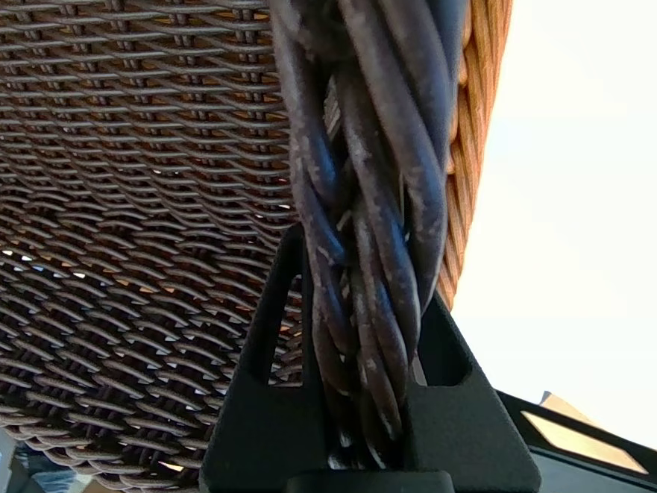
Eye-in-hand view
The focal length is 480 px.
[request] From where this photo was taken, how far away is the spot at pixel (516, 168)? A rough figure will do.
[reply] 28 centimetres
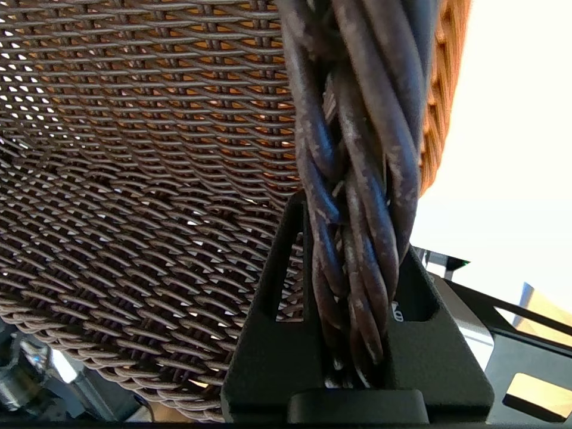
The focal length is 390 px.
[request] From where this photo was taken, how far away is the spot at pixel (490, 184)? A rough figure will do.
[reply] 31 centimetres
